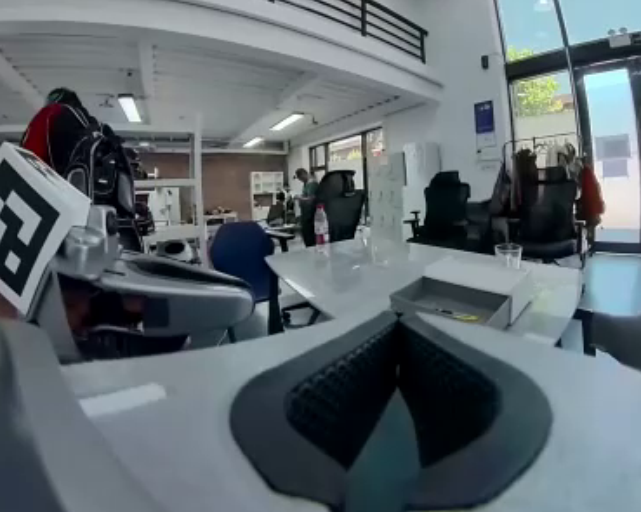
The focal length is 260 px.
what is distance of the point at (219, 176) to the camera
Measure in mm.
6012 mm
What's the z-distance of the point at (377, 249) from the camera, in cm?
129.0 cm
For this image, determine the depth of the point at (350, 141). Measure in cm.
531.5 cm
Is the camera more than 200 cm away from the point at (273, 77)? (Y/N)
Y
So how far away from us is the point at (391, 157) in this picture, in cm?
388.1 cm
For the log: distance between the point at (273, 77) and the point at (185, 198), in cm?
447.5 cm
